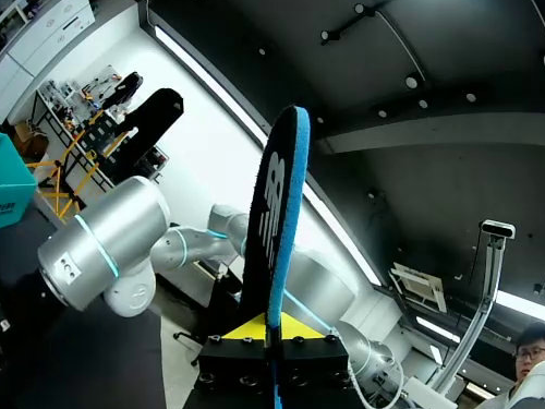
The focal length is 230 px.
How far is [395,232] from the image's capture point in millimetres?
3682

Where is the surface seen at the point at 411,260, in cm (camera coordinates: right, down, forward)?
(251.3, 95.3, 353.0)

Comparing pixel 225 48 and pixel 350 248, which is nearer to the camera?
pixel 225 48

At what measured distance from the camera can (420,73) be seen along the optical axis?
1.52 m

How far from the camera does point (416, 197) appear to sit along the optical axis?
9.026 ft

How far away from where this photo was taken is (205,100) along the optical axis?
3.01m

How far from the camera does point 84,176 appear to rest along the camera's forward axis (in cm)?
235.4

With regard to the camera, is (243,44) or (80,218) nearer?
(80,218)

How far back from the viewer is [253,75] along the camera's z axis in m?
2.87

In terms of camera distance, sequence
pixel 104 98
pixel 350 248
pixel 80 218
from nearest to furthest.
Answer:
pixel 80 218 → pixel 104 98 → pixel 350 248

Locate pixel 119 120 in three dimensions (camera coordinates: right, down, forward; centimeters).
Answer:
(-195.8, -112.9, 235.2)

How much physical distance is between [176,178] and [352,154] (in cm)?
254.5

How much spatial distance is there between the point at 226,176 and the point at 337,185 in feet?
5.48

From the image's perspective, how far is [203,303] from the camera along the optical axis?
3.21 metres

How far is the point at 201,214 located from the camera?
3.06 metres

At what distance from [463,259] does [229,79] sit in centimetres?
425.9

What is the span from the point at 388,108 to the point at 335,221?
6.605 ft

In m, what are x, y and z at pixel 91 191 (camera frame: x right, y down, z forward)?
(-2.454, -0.244, 2.412)

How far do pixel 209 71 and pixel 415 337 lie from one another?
7.13 metres

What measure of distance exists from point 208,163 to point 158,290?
6.260ft

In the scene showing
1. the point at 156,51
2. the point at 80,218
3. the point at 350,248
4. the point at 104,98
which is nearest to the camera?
the point at 80,218

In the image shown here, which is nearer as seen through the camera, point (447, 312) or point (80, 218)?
point (80, 218)

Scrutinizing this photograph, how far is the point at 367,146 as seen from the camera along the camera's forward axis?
96.07 inches
